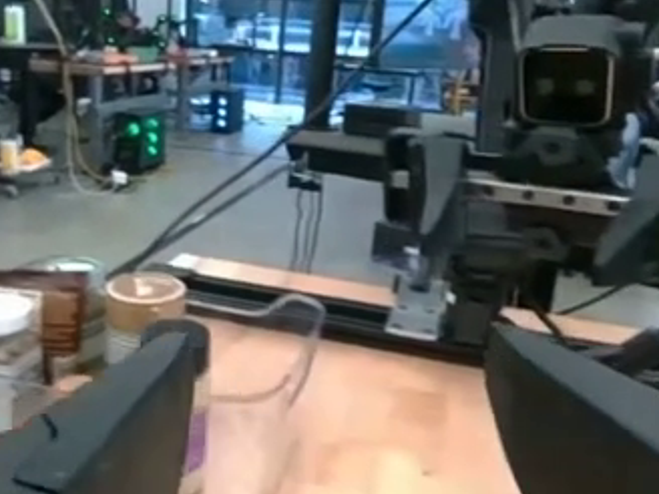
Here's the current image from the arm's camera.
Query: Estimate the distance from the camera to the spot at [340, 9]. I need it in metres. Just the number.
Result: 1.09
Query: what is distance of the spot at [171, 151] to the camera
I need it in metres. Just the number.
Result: 5.57
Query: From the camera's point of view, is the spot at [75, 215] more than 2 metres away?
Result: Yes
